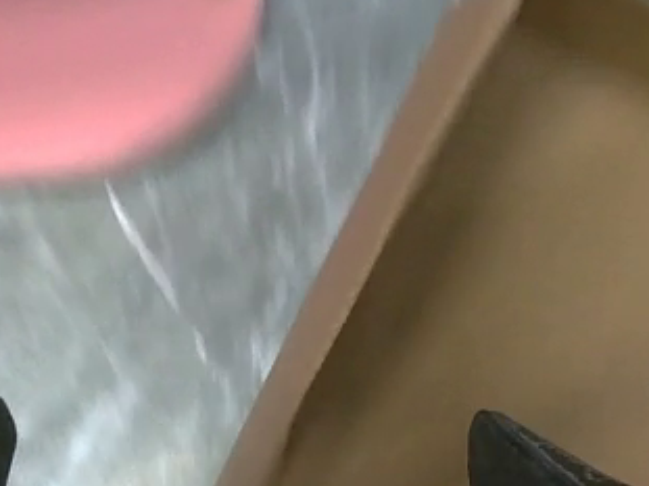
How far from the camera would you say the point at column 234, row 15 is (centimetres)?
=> 36.1 cm
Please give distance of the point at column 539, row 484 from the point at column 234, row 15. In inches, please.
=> 11.5 in
